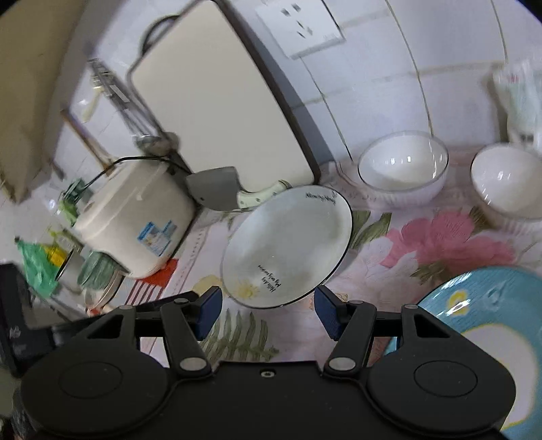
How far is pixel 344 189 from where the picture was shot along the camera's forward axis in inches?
14.85

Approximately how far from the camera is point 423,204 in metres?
0.28

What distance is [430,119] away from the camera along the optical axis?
290 mm

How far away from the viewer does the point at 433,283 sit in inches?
8.57

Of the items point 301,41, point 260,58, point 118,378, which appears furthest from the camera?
point 260,58

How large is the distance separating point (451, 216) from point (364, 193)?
0.14m

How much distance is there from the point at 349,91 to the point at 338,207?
17.7 centimetres

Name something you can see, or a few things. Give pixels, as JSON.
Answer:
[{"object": "blue plate", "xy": [491, 322]}]

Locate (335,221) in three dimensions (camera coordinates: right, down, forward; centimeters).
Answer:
(9.3, -1.8, 33.4)

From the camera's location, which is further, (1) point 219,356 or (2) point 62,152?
(2) point 62,152

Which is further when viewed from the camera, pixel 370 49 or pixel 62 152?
pixel 62 152

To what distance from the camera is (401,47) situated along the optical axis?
8.82 inches

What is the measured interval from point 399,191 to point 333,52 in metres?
0.21

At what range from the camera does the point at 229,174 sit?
477 mm

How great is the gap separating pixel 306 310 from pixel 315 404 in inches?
9.89

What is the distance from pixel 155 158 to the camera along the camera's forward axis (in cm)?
48.1

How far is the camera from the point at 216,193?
522mm

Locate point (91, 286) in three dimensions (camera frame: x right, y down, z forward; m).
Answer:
(-0.529, 0.156, 0.614)
